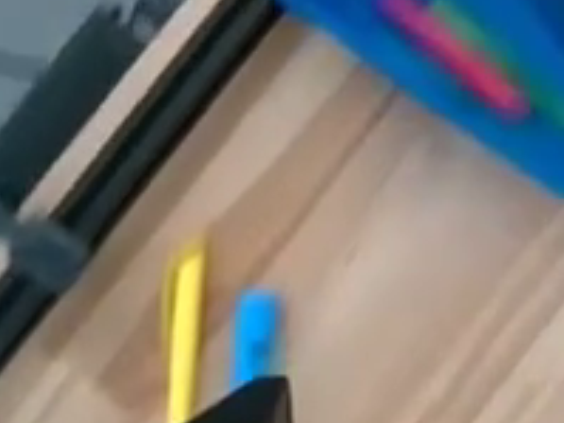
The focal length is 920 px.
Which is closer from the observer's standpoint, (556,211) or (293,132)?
(556,211)

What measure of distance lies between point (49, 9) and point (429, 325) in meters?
1.153

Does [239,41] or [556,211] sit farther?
[239,41]

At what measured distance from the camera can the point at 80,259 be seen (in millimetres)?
409

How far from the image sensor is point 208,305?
0.419 m

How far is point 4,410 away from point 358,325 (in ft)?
0.542

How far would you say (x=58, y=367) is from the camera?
0.429 metres

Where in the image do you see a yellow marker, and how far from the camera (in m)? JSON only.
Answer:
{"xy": [185, 327], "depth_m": 0.411}

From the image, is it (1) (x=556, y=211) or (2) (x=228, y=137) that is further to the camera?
(2) (x=228, y=137)

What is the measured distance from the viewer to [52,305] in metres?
0.432

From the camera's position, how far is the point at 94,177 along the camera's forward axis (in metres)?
0.430

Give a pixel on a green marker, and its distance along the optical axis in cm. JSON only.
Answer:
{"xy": [508, 66], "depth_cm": 40.4}

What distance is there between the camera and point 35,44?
1.419 metres

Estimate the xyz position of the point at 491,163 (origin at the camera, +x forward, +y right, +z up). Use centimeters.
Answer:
(40.1, 9.4, 2.1)

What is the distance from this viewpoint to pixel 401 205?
407 mm

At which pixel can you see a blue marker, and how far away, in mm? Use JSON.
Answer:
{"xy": [253, 336], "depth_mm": 407}

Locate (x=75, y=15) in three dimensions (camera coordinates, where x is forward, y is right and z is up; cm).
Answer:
(141.3, -29.3, 28.3)

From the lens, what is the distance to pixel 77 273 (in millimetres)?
411

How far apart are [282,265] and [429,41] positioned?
0.119 m

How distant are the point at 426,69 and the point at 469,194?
0.195 ft
